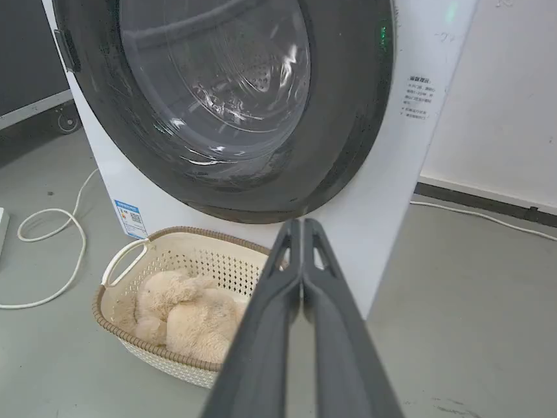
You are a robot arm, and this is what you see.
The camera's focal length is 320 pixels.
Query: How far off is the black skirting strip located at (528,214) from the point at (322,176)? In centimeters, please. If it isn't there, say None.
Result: 82.8 cm
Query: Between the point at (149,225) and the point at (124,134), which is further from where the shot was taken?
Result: the point at (149,225)
